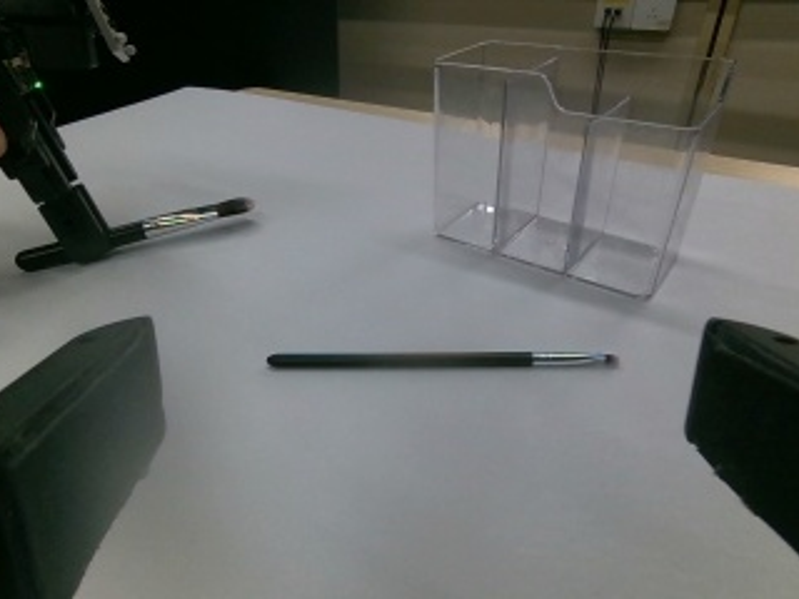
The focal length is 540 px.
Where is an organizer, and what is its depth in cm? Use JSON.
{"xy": [578, 126], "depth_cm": 24.1}
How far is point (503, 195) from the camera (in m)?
0.283
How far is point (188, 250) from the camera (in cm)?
33.1
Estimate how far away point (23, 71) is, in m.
0.273
